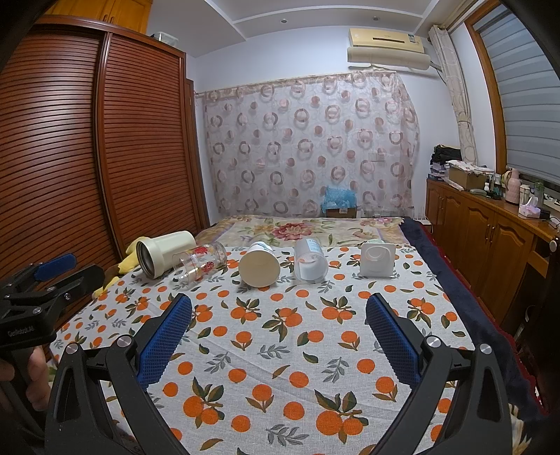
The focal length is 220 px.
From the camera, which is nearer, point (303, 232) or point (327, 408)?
point (327, 408)

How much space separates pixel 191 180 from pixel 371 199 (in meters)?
1.71

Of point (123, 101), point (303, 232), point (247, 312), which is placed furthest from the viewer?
point (303, 232)

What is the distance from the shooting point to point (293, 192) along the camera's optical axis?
88.93 inches

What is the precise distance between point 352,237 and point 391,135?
134.5 centimetres

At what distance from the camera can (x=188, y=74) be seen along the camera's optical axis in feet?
6.20

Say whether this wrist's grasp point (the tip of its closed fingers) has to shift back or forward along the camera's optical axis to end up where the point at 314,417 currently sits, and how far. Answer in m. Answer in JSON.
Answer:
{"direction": "forward", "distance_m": 0.020}

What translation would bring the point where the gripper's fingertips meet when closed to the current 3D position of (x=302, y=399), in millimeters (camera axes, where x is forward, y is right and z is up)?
(42, 22, -128)

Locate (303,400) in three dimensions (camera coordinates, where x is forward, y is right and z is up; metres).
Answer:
(0.169, 0.024, -0.165)

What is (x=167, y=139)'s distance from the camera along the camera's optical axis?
44.64 inches

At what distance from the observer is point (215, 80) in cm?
197.9

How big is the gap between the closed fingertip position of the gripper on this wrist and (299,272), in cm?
25.0

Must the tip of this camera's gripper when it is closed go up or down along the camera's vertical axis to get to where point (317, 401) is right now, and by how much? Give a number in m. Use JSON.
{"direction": "down", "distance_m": 0.129}

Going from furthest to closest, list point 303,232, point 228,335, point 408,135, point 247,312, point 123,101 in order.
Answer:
point 408,135, point 303,232, point 123,101, point 247,312, point 228,335

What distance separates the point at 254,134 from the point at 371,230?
157.8 cm

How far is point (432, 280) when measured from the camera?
1.025 feet

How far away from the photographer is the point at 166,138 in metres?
1.13

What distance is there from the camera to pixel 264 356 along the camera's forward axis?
232 millimetres

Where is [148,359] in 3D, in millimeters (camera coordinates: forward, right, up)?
(61, -50, -48)

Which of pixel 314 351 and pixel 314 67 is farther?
pixel 314 67

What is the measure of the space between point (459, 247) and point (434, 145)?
114.7 cm

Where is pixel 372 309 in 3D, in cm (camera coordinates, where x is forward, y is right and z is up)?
(10.3, 5.0, -3.9)

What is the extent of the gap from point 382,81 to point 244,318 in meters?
2.39

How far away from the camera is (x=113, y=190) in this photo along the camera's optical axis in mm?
788

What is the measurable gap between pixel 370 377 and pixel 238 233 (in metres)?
1.27

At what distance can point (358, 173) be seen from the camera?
2029 millimetres

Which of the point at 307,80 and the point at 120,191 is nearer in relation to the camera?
the point at 120,191
